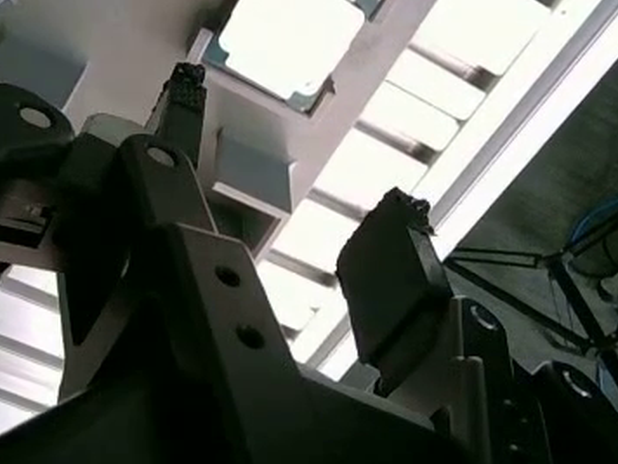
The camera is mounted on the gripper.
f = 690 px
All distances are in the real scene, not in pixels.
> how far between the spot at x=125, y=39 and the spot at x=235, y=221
approximately 4 in
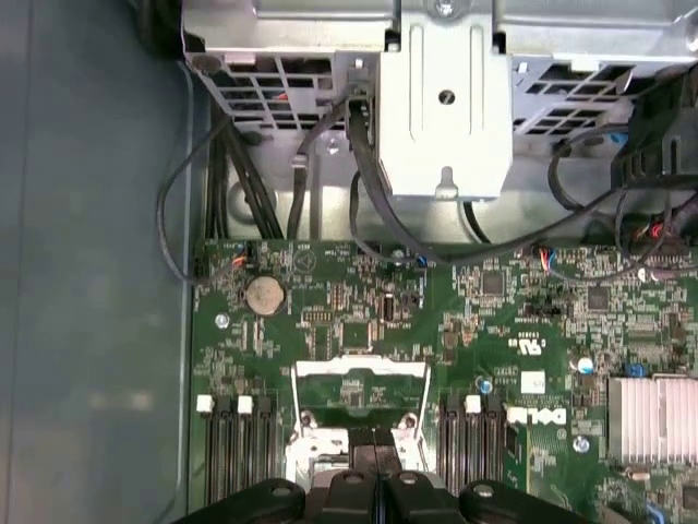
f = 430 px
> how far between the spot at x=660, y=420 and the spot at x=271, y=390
approximately 8 in
